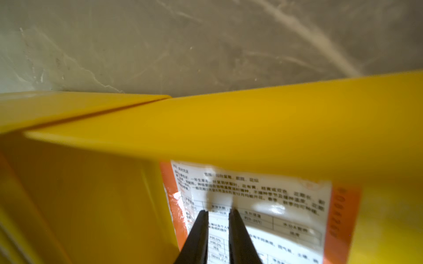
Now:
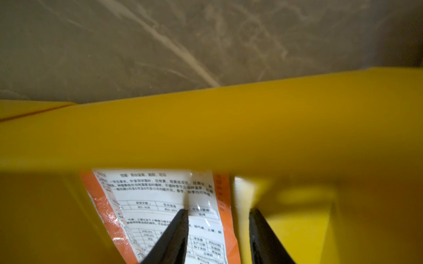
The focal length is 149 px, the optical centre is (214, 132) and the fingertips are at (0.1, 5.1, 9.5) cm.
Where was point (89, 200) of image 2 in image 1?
[164, 195]
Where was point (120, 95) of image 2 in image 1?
[216, 89]
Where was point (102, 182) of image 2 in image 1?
[180, 177]
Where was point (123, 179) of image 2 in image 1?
[206, 178]
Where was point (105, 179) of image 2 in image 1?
[186, 175]
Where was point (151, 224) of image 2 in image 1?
[222, 231]
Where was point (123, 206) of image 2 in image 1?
[196, 206]
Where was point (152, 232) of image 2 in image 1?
[220, 241]
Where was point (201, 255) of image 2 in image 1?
out of view
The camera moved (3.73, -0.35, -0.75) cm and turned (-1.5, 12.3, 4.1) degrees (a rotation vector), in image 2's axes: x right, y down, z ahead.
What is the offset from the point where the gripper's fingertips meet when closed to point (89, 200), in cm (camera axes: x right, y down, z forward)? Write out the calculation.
Match in image 1: (164, 195)
Lens distortion: small
With the camera's turn undone = (164, 195) rotated by (1.5, -12.3, -4.1) degrees = (131, 201)
Shift in x = 131 - 89 = 42 px
Pixels from centre = 131 - 214 = -83 px
Depth = (focal length * move right - pixels from centre * move ahead) / shift = (149 * 3.73 - (-83) * (-0.75)) / 42 = (555.77 - 62.25) / 42 = 493.52 / 42 = 11.8 cm
Right of the camera ~ -10.0 cm
Down from the camera ~ 5.1 cm
Offset = (right, down, depth) - fingertips = (-10.0, 5.1, 11.8) - (0.1, 5.1, 9.5) = (-10.1, 0.0, 2.3) cm
Is that point where the fingertips would close? no
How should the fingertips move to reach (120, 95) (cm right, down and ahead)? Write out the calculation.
Match in image 1: (216, 89)
Lens distortion: small
With the camera's turn undone = (216, 89) rotated by (1.5, -12.3, -4.1) degrees = (180, 85)
Shift in x = 180 - 120 = 60 px
Pixels from centre = 180 - 214 = -34 px
Depth = (focal length * move right - pixels from centre * move ahead) / shift = (149 * 3.73 - (-34) * (-0.75)) / 60 = (555.77 - 25.5) / 60 = 530.27 / 60 = 8.8 cm
Right of the camera ~ -5.6 cm
Down from the camera ~ -2.0 cm
Offset = (right, down, depth) - fingertips = (-5.6, -2.0, 8.8) - (0.1, 5.1, 9.5) = (-5.7, -7.1, -0.7) cm
Is that point where the fingertips would close? no
